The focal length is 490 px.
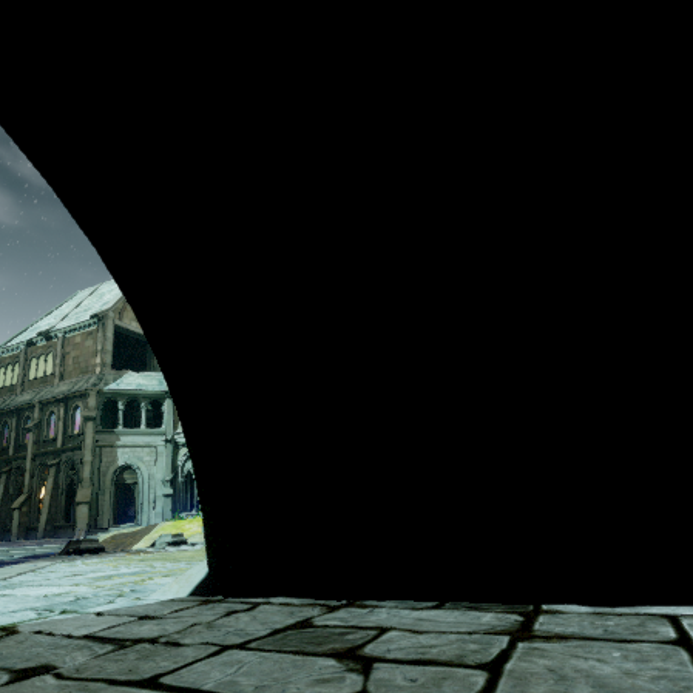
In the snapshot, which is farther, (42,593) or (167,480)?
(167,480)

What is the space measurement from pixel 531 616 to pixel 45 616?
10.0ft

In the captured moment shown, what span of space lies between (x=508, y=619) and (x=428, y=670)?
918 mm

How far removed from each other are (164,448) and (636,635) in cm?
3206

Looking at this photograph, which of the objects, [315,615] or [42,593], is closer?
[315,615]

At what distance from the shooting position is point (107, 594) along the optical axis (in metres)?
3.98

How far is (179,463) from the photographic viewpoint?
100 feet

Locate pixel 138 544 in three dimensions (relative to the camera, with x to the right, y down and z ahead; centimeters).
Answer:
(-864, 829, 1934)

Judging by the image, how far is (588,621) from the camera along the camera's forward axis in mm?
2258

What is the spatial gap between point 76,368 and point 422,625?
3692 centimetres

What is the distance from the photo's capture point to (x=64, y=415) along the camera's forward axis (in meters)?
31.0

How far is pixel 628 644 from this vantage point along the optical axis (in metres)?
1.84

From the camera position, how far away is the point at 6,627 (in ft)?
8.93

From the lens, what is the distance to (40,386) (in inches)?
1378

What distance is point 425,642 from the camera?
6.56ft

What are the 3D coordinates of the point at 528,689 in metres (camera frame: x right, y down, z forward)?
(0.55, 1.04, 1.39)

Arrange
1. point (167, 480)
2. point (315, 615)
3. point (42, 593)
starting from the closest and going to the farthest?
point (315, 615) < point (42, 593) < point (167, 480)

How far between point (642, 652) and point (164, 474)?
31603 millimetres

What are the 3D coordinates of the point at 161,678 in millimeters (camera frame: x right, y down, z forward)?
(-670, 1206, 1636)

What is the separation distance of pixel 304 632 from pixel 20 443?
123 feet

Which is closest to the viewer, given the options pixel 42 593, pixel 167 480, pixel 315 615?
pixel 315 615

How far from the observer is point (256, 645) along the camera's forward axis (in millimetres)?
2032
